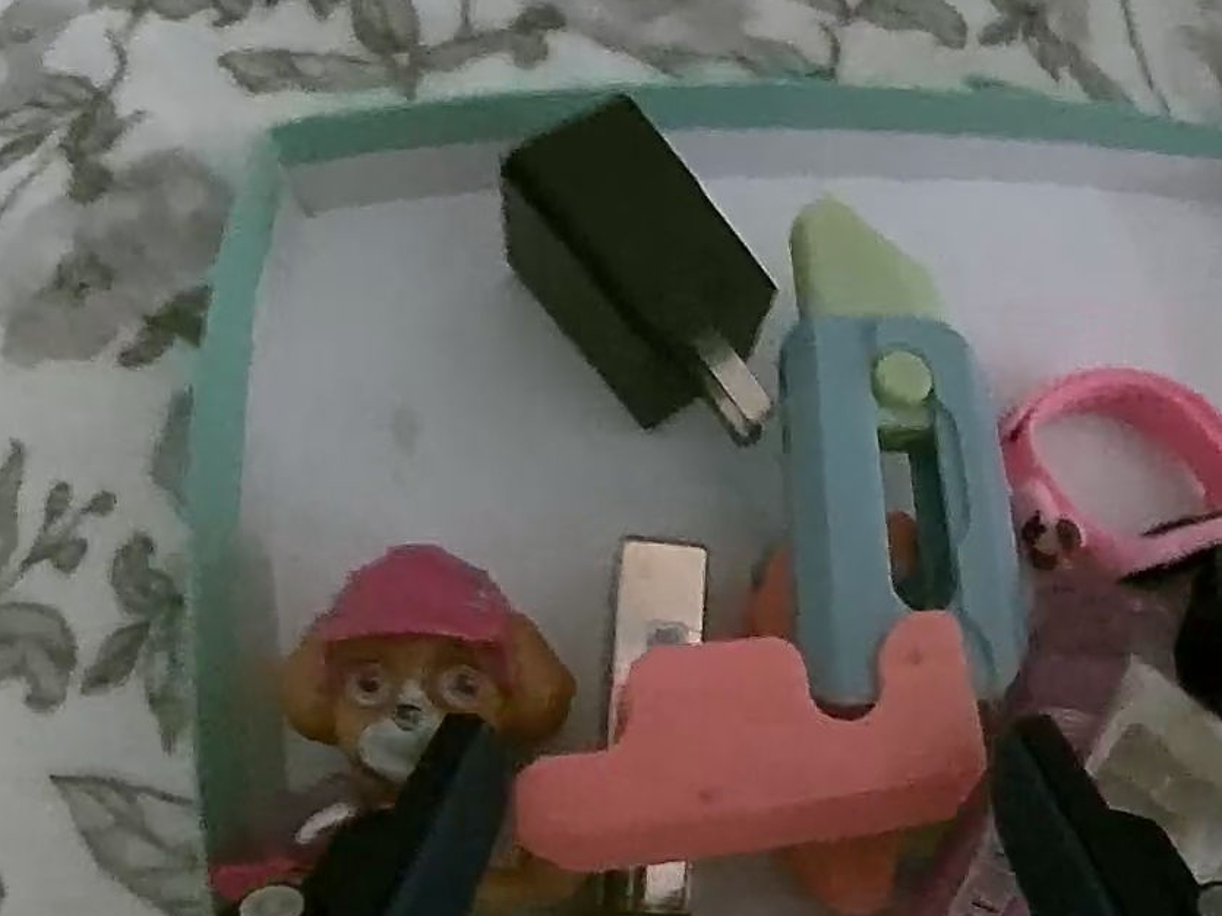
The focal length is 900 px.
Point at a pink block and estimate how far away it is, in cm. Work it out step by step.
Location: (726, 758)
Edge pixels: (730, 640), (758, 851)
Size in pixels = sqrt((758 - 730)**2 + (851 - 640)**2) = 213 px
Physical size ~ 3.1 cm
Depth = focal length * physical size / size in pixels = 900 * 3.1 / 213 = 13.1 cm
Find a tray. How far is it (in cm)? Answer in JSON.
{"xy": [384, 388], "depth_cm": 17.6}
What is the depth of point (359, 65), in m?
0.201
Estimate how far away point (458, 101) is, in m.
0.171
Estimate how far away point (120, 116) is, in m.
0.189
